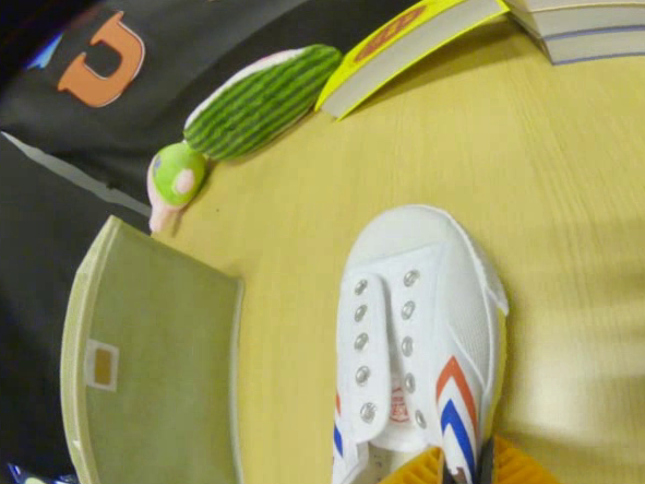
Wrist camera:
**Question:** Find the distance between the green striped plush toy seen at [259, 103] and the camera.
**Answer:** Around 0.485 m.

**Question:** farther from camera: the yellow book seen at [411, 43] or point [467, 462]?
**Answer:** Probably the yellow book seen at [411, 43].

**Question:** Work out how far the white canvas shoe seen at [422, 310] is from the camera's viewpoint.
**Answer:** The white canvas shoe seen at [422, 310] sits about 0.139 m away.

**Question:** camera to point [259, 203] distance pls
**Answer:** Close to 0.475 m.

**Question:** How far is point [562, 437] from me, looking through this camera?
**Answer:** 0.118 m.

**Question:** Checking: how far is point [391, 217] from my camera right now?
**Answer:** That's 0.190 m.

